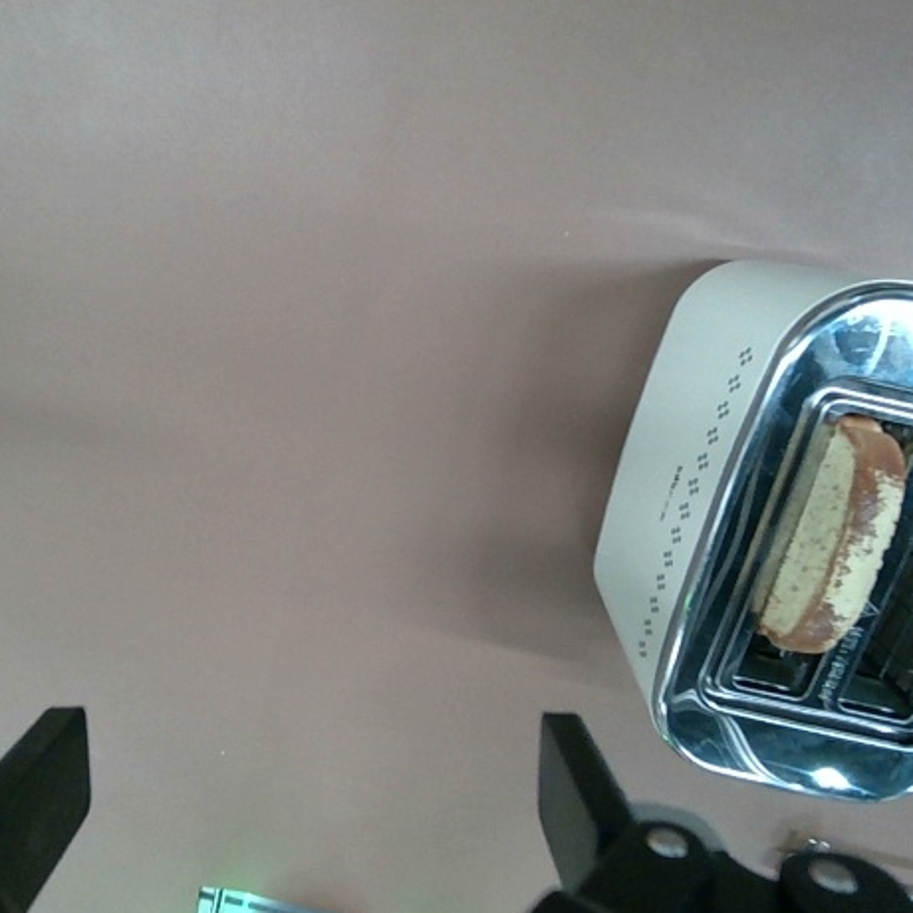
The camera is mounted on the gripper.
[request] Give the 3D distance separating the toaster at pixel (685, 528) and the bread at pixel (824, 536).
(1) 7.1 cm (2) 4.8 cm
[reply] (1)
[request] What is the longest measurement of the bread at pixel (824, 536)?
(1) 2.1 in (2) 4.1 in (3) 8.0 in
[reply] (2)
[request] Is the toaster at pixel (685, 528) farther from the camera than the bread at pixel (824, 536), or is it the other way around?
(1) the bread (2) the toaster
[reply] (2)
